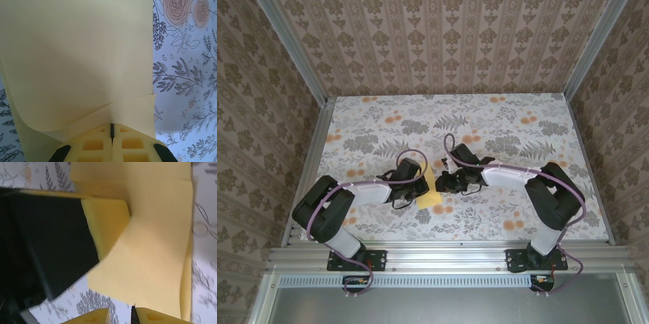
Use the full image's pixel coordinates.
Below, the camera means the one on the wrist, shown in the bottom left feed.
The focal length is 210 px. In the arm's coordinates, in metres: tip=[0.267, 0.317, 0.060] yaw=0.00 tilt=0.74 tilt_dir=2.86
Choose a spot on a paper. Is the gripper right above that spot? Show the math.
Paper: at (155, 247)
Where the gripper would land: (174, 278)
Error right in the picture: about -0.014 m
Error up in the picture: about 0.018 m
Picture right, in the arm's axes = (cos(yaw), sin(yaw)) = (cos(0.00), sin(0.00)) = (1.000, 0.000)
Picture up, in the arm's axes = (-sin(yaw), cos(yaw)) = (0.000, 1.000)
Move = error right * picture right + error up * picture up = -0.014 * (1.000, 0.000) + 0.018 * (0.000, 1.000) = (-0.014, 0.018) m
Target = tip + move = (0.267, 0.317) + (-0.014, 0.018) = (0.253, 0.335) m
Distance to move = sqrt((-0.014)^2 + 0.018^2) = 0.023 m
Lined up (within 0.02 m)? 0.023 >= 0.02, so no
